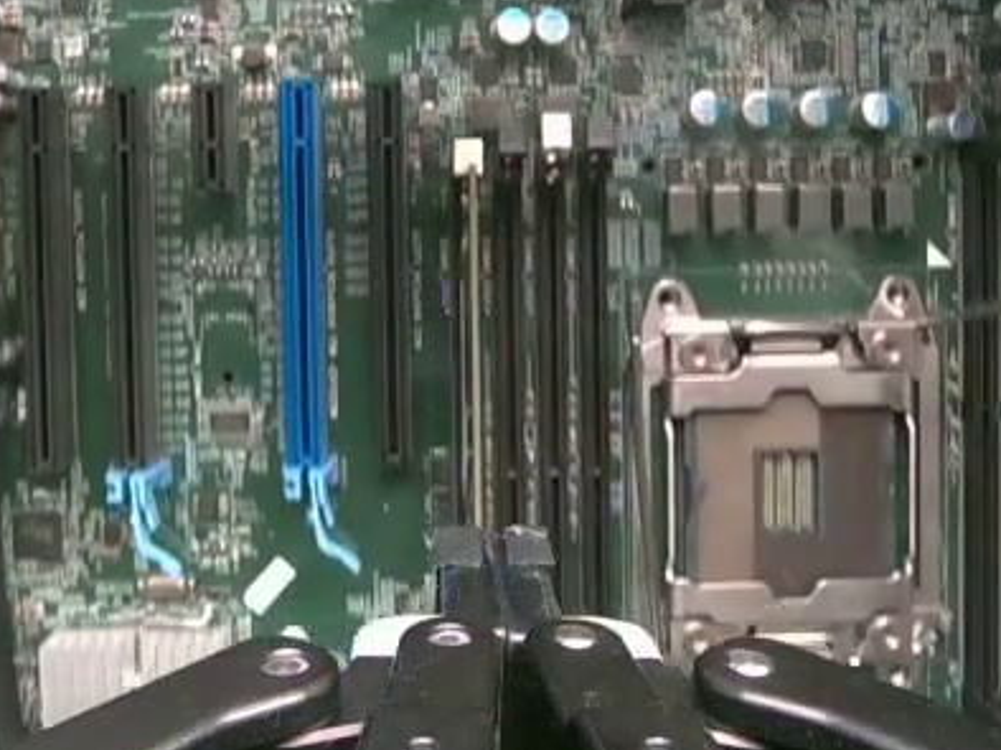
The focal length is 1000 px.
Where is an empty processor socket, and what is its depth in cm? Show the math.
Pixel: (788, 481)
Opposite edges: (638, 482), (941, 478)
Apparent size = sqrt((941 - 638)^2 + (482 - 478)^2) = 303 px
Physical size ≈ 7.5 cm
Distance from the camera = focal length * physical size / apparent size = 1000 * 7.5 / 303 = 24.8 cm
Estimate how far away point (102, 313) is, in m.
0.24
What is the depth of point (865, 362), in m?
0.24
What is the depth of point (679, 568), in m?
0.24
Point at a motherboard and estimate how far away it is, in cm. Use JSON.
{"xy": [237, 316], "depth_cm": 24.5}
